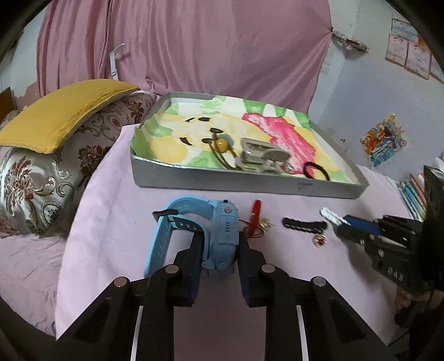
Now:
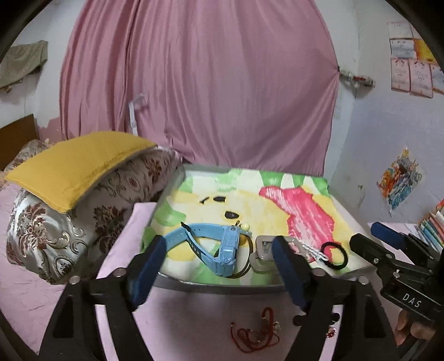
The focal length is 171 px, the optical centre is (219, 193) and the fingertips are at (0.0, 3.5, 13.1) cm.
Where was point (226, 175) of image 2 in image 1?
[210, 101]
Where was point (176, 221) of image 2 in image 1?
[164, 133]
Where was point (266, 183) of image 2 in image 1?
[249, 110]
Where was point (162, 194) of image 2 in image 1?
[150, 113]
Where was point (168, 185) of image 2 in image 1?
[154, 108]
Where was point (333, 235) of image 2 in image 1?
[314, 159]
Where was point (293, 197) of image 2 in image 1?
[275, 125]
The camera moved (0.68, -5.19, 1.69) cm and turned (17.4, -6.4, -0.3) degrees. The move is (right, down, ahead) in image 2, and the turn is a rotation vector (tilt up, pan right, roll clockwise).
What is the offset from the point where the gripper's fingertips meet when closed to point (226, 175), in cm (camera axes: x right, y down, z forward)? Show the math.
Match in image 1: (210, 101)
Lens distortion: too large to triangulate
Estimated depth ≈ 34.8 cm
Right of the camera = (x − centre x) × depth ÷ focal length = (226 − 219) × 34.8 ÷ 171 = 1.4 cm
Down from the camera = (y − centre y) × depth ÷ focal length = (175 − 193) × 34.8 ÷ 171 = -3.7 cm
From the fingertips = (right, down, depth) − fingertips = (1.4, -3.7, 34.8) − (0.0, 3.5, 13.1) = (1.4, -7.2, 21.7) cm
Between the fingers? no
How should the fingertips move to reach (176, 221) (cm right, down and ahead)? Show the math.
Match in image 1: (164, 133)
Lens distortion: too large to triangulate
Estimated depth ≈ 23.2 cm
Right of the camera ≈ -6.0 cm
Down from the camera ≈ 3.9 cm
From the fingertips = (right, down, depth) − fingertips = (-6.0, 3.9, 23.2) − (0.0, 3.5, 13.1) = (-6.0, 0.4, 10.1) cm
Between the fingers? no
